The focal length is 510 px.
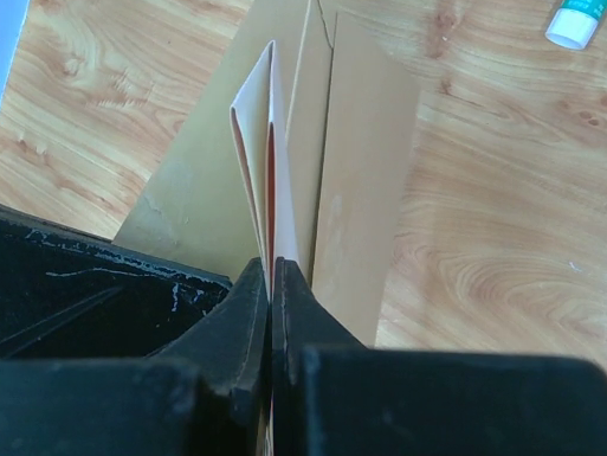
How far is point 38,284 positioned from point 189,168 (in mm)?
52

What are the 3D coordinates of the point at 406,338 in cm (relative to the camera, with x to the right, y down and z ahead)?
(6.1, 6.6, 31.1)

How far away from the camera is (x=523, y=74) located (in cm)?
27.5

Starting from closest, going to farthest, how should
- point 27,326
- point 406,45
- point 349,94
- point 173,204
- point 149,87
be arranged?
point 27,326 → point 173,204 → point 349,94 → point 406,45 → point 149,87

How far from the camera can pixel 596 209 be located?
26.8cm

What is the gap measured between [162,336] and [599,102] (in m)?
0.24

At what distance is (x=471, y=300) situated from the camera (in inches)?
11.61

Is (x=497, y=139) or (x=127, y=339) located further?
(x=497, y=139)

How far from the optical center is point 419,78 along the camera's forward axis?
295 mm

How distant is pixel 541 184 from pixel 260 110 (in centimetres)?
19.2

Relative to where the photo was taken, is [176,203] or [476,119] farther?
[476,119]

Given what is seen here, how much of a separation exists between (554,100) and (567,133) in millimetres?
19

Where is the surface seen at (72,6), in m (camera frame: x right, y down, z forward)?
(-0.183, -0.175, 0.384)

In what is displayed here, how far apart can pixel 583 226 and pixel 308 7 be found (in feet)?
0.64

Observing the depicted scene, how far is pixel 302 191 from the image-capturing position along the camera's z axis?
0.522 ft

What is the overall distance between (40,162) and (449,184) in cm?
32.6

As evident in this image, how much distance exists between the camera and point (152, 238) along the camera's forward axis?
145 millimetres

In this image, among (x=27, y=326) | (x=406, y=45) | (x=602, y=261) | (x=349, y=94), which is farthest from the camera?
(x=406, y=45)

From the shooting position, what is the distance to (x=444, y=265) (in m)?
0.30

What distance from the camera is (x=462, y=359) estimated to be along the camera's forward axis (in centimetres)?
3.6

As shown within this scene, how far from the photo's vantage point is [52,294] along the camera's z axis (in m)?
0.12

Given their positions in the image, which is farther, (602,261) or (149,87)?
(149,87)

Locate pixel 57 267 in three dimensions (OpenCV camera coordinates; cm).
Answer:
(-6.1, 1.0, 12.2)
